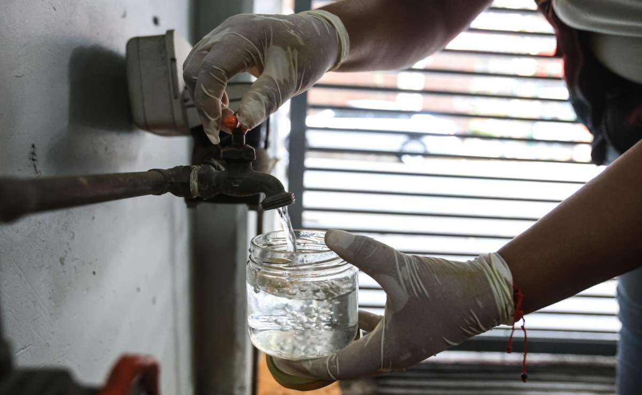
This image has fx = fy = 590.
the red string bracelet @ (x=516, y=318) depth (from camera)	0.44 meters
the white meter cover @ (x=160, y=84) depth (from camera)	0.53 meters
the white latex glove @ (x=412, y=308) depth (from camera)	0.44 meters
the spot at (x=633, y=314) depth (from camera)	0.58 meters
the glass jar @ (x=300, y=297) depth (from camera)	0.47 meters
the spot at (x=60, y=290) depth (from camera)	0.43 meters
